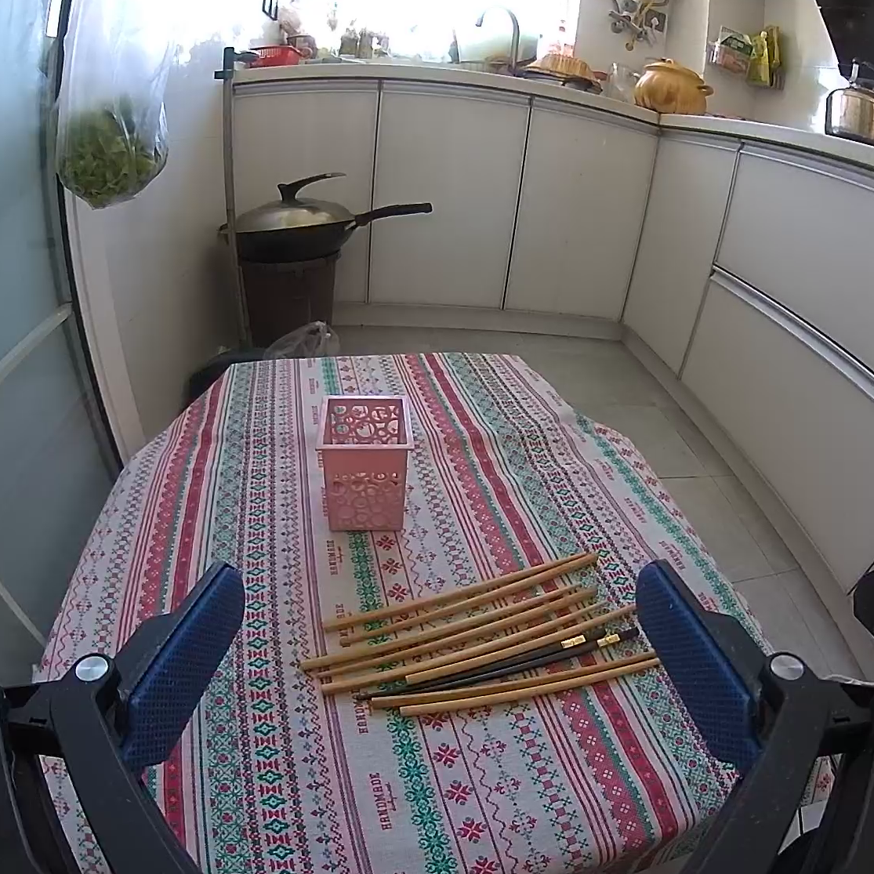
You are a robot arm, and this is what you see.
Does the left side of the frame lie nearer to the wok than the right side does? yes
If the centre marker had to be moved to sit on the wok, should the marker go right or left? left
